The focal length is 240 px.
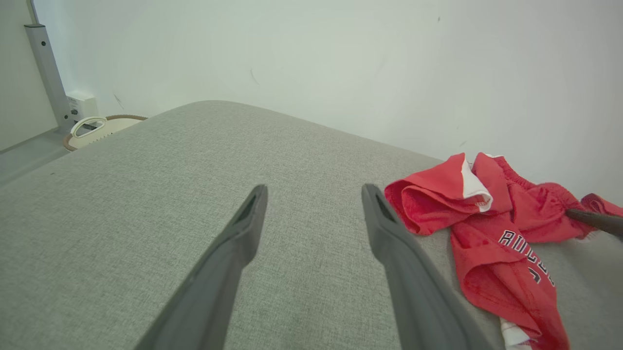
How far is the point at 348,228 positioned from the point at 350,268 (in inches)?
1.61

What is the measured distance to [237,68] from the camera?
602mm

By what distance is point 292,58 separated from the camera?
0.565 m

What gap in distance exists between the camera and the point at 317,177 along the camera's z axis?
28.6 cm

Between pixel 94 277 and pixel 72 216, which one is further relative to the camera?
pixel 72 216

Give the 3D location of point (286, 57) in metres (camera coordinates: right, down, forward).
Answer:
(-0.050, -0.261, 0.567)

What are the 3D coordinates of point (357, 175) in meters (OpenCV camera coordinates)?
(0.063, 0.010, 0.308)

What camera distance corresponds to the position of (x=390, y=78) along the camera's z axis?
54.3 centimetres

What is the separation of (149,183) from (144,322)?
0.435 ft

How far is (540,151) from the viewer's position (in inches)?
21.45

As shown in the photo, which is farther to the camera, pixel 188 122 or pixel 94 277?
pixel 188 122

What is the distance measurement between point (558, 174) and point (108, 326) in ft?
2.819

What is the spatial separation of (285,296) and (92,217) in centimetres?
17.7

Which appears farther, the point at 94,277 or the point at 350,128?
the point at 350,128

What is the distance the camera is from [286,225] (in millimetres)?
221

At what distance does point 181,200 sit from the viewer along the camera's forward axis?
22.6cm

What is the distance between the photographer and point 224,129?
0.357m

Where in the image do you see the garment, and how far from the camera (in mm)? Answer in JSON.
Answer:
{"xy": [486, 219], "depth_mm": 246}
